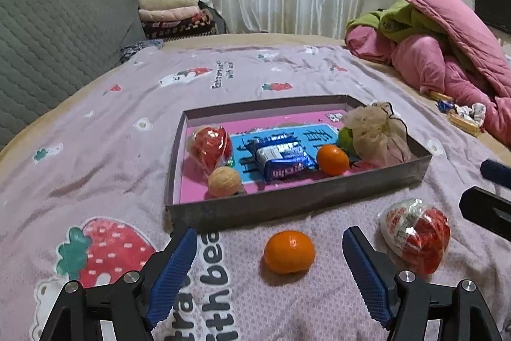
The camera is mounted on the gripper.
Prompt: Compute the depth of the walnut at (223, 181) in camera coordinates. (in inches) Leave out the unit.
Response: 8.4

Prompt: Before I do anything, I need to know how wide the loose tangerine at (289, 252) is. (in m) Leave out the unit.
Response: 0.040

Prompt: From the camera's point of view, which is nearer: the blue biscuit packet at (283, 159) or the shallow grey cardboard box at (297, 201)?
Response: shallow grey cardboard box

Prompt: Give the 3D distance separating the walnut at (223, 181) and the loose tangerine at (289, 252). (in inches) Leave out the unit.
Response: 3.6

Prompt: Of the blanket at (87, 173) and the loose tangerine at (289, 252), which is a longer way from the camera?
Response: blanket

